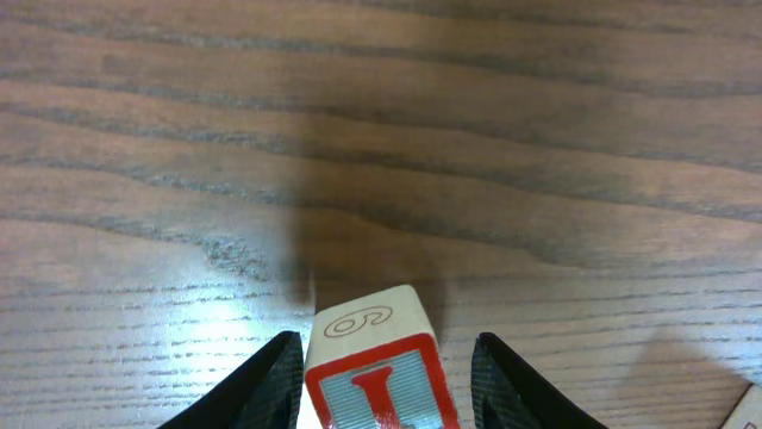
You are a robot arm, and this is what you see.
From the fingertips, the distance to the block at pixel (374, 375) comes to 1.3 centimeters.
